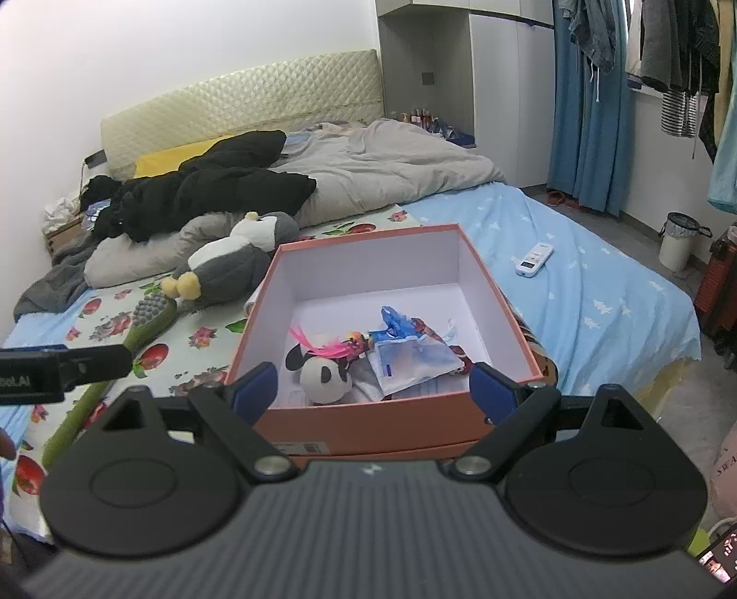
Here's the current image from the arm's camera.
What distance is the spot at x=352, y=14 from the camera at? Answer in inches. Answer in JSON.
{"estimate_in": 66.1}
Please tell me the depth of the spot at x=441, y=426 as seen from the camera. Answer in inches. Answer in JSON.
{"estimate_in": 11.6}
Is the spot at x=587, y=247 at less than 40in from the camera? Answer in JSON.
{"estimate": true}
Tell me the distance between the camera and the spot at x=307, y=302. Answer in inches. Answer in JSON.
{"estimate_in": 24.3}
